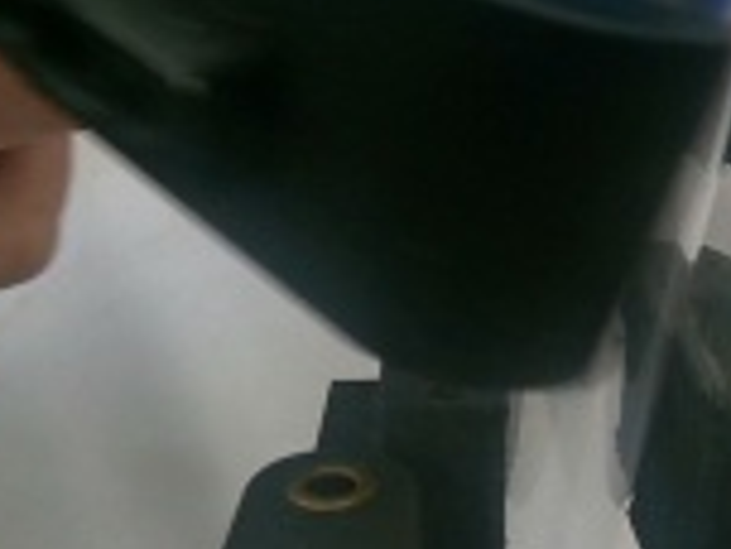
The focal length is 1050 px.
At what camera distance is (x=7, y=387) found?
0.285 meters

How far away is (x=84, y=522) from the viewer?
0.814ft

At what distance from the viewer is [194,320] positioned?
290mm

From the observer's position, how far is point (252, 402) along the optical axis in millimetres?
264

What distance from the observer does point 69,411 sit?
0.902 ft

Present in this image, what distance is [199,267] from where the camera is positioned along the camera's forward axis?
30.5cm

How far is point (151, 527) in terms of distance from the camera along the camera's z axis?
24.3 centimetres

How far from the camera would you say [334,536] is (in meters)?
0.067

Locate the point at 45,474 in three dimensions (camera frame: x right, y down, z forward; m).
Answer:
(-0.077, 0.049, 0.262)

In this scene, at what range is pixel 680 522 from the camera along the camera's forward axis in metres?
0.082
